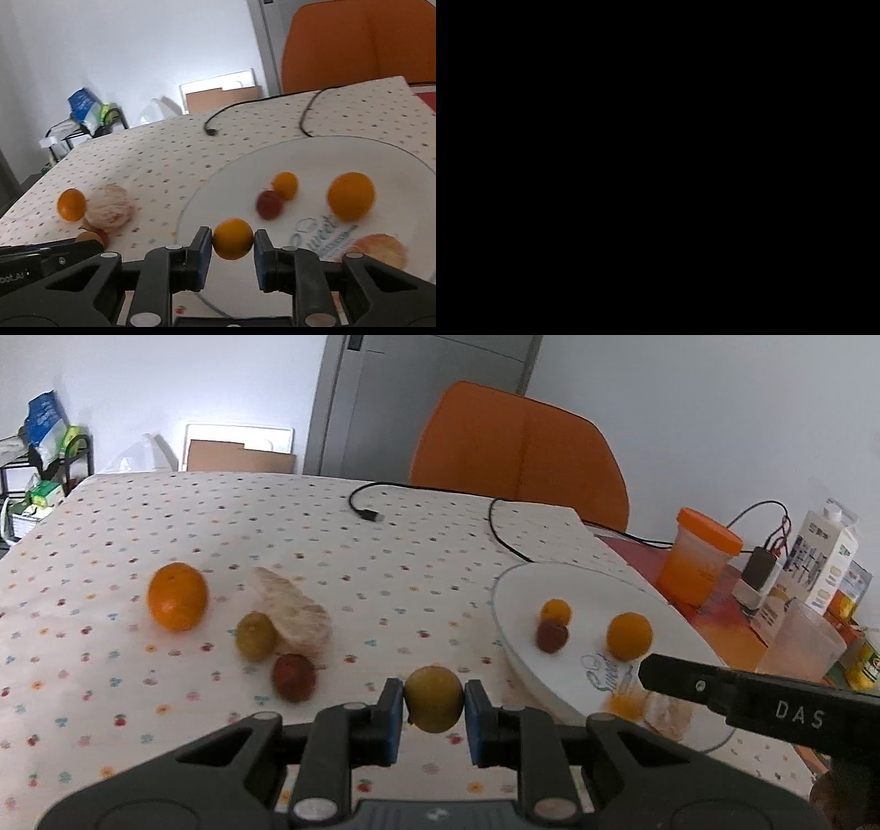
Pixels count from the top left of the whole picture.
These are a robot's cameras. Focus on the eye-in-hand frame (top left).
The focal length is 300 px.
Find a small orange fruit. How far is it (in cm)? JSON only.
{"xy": [232, 237], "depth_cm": 12.5}
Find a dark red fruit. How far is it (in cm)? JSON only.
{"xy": [269, 204], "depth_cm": 25.5}
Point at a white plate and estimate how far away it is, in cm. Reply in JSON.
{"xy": [425, 170], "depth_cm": 20.6}
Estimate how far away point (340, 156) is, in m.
0.276
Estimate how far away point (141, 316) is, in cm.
5.8
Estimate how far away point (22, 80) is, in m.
1.955
